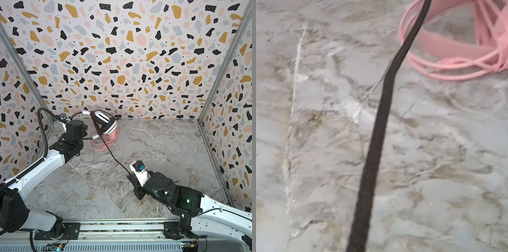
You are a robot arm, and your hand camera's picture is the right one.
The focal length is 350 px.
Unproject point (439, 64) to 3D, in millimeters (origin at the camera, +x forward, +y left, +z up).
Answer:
(484, -74, 80)

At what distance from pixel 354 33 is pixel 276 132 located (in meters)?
0.22

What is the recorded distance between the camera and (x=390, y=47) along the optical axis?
0.56 metres

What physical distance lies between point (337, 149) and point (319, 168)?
35mm

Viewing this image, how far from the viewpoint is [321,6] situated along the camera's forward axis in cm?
62.6

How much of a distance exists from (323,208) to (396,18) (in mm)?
341

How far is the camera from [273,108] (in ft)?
1.58

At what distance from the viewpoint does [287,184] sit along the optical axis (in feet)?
1.35

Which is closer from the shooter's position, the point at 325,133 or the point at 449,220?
the point at 449,220

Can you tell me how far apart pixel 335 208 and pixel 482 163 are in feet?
0.59

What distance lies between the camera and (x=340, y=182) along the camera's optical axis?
1.363 ft

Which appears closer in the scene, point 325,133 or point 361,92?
point 325,133

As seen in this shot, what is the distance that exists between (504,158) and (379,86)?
18.5 cm

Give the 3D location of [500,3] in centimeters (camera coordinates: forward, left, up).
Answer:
(48.5, -15.6, 15.7)

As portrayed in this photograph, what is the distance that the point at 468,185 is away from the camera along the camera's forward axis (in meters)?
0.41

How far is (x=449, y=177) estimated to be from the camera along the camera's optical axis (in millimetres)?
421

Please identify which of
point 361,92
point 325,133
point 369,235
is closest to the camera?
point 369,235

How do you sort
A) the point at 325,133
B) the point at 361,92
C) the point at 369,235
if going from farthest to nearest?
the point at 361,92 > the point at 325,133 > the point at 369,235

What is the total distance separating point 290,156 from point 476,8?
0.36m

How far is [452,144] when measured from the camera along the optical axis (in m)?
0.45

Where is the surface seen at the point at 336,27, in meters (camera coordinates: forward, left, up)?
(0.589, 0.081, 0.160)

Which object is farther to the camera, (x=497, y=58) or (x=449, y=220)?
(x=497, y=58)

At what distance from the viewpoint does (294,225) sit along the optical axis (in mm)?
384
